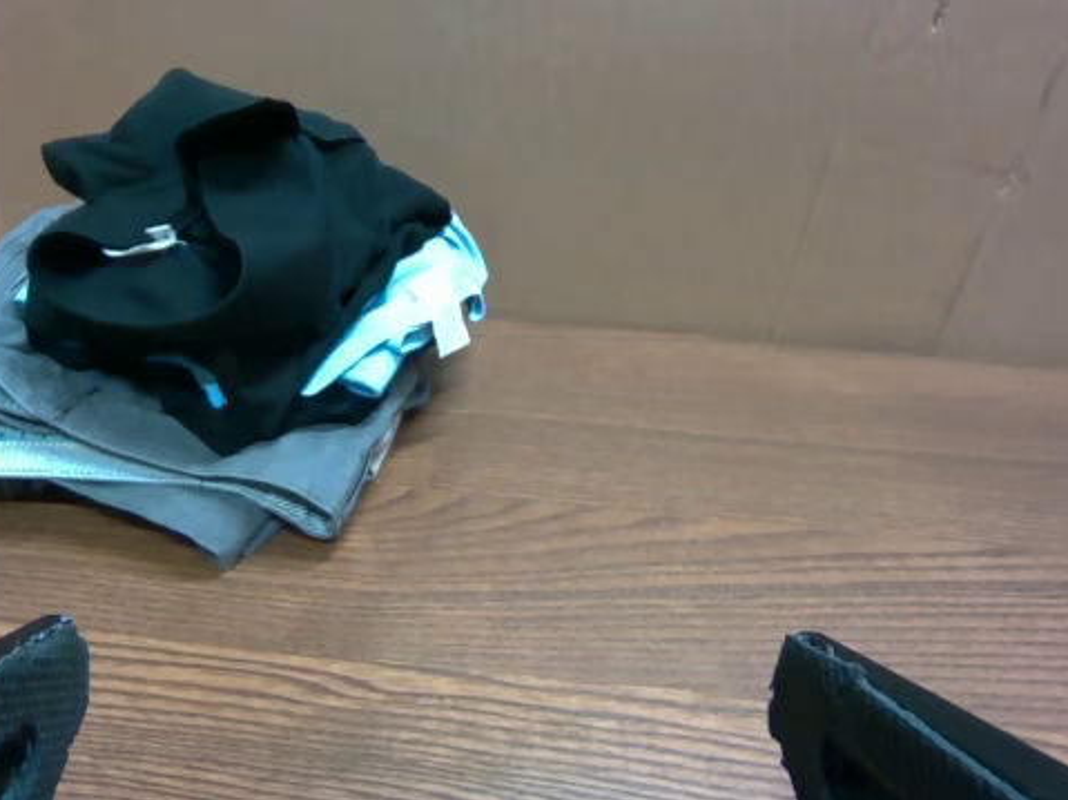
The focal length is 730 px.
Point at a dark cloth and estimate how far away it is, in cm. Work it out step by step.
Position in the image: (295, 215)
Edge pixels: (161, 397), (279, 101)
Apparent size = sqrt((279 - 161)^2 + (397 - 101)^2) = 319 px
Physical size: about 15.7 cm
Distance = focal length * physical size / apparent size = 730 * 15.7 / 319 = 35.9 cm
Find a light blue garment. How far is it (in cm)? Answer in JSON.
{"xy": [411, 322], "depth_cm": 38.5}
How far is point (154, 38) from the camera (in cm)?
53.1
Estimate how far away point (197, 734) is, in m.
0.269
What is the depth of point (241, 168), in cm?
35.4
